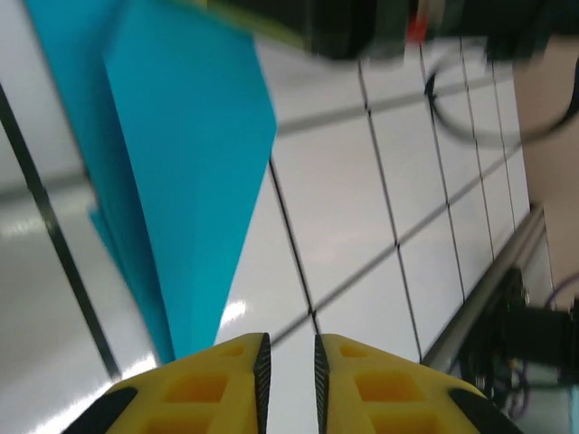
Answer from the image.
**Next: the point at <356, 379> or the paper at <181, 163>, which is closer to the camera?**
point at <356, 379>

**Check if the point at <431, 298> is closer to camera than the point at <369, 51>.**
no

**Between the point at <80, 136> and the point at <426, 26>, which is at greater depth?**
point at <80, 136>

